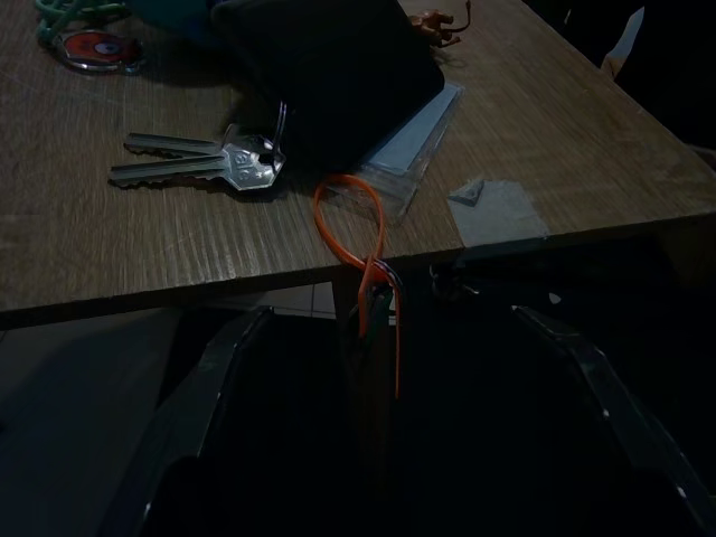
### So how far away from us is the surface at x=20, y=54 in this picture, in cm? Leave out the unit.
18.5

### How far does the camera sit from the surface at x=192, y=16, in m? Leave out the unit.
0.186

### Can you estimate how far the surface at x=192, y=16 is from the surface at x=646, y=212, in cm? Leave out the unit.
21.2

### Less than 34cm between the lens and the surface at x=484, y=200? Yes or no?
Yes

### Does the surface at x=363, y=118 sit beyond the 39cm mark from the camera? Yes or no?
No

